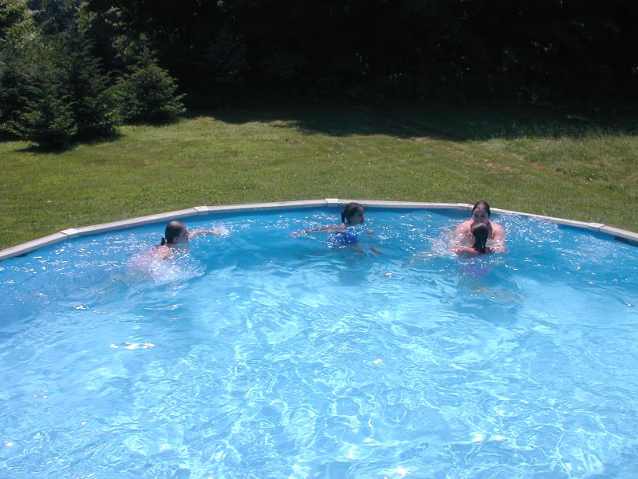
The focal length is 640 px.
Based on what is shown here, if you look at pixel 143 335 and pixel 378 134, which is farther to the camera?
pixel 378 134

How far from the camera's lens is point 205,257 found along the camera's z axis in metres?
9.26

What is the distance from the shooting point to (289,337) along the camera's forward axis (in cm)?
737

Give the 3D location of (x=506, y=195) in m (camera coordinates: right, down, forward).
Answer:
(3.34, -0.79, 11.44)

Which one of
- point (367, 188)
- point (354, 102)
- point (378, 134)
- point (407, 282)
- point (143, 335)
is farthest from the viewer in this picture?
point (354, 102)

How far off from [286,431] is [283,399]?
1.55ft

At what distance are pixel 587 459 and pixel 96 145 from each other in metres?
12.6

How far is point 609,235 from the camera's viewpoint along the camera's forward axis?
9609 millimetres

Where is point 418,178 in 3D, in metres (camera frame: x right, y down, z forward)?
(1.93, -1.19, 12.43)

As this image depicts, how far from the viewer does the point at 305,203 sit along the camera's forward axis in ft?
34.9

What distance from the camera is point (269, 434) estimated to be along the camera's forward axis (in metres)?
5.76

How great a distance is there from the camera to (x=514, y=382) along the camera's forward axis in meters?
6.55

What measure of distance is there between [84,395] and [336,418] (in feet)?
8.07

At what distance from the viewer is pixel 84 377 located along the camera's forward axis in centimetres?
651

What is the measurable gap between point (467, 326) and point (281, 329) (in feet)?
7.25

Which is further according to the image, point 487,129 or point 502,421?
point 487,129

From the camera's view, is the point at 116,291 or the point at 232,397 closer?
the point at 232,397

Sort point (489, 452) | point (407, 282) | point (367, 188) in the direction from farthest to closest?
point (367, 188)
point (407, 282)
point (489, 452)

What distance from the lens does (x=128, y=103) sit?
17.3 m

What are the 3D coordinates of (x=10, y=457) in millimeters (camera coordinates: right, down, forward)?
(-2570, 1818, 5332)

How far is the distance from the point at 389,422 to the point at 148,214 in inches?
228

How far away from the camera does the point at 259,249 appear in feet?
31.7

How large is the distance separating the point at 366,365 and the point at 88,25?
21565 mm
